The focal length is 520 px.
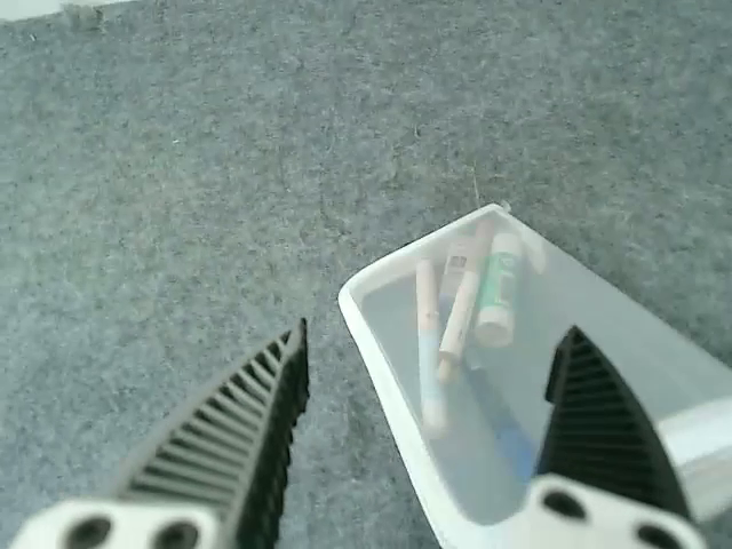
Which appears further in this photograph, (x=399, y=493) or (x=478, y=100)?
(x=478, y=100)

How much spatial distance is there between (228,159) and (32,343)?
0.182 metres

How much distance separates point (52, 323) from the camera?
0.348 m

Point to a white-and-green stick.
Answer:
(498, 292)

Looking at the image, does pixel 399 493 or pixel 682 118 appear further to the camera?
pixel 682 118

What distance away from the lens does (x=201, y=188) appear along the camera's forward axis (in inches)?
14.81

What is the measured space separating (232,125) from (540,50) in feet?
0.800

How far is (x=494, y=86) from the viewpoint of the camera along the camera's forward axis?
0.392 metres

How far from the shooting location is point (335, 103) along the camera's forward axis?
15.53 inches

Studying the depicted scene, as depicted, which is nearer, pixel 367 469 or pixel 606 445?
pixel 606 445

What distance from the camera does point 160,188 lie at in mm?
378

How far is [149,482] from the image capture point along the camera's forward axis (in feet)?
0.271

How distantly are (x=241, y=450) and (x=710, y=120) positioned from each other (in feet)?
1.359

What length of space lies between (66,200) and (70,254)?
44 millimetres

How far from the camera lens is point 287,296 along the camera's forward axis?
1.134 feet

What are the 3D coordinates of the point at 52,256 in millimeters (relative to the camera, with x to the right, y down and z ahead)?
(-221, -14, 365)

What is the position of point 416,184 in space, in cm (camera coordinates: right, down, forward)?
(3.6, -6.6, 36.8)

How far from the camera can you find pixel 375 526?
0.298 m
